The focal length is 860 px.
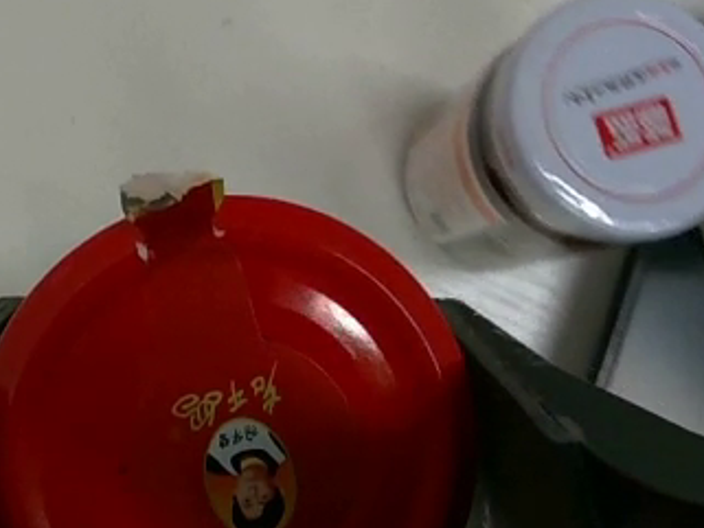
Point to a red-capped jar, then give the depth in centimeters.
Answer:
[224,443], 10.8 centimeters

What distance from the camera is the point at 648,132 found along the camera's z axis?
0.21m

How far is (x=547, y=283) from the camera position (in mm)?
305

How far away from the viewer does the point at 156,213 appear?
0.11 m

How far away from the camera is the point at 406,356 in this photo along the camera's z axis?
11.5 cm

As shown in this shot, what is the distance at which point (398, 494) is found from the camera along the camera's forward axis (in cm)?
11.2

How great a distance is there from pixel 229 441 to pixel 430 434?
2.6cm

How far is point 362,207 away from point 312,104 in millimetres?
40

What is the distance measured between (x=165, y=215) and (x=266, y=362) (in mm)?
23

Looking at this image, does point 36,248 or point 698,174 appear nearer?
point 698,174

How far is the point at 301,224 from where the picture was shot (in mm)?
113

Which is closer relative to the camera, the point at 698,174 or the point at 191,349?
the point at 191,349

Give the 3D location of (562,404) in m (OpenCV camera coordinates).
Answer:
(0.023, 0.015, 0.099)

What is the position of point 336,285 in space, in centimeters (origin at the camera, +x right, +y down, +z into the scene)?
(-0.2, 0.3, 11.3)

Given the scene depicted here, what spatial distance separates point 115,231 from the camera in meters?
0.11

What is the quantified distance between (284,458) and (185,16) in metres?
0.21

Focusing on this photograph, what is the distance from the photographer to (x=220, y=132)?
0.29 metres

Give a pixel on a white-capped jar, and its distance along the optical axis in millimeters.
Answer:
(608, 115), 209 millimeters
